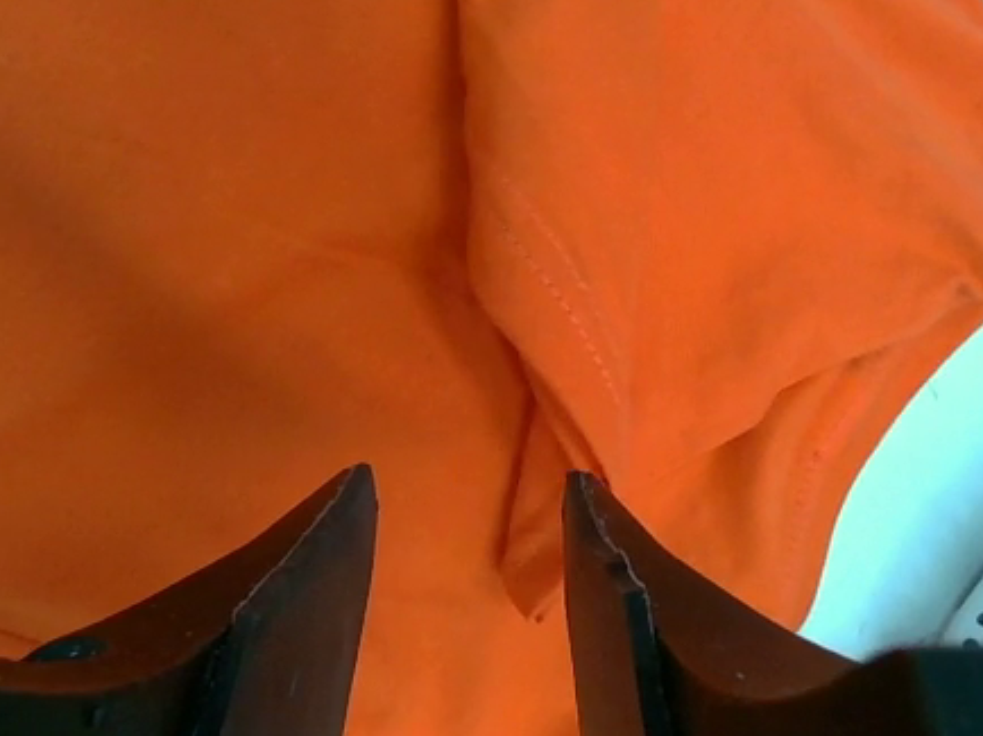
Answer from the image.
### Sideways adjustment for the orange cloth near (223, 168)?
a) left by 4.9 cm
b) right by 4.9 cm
a

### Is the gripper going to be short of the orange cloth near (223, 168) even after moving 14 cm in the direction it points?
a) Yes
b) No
b

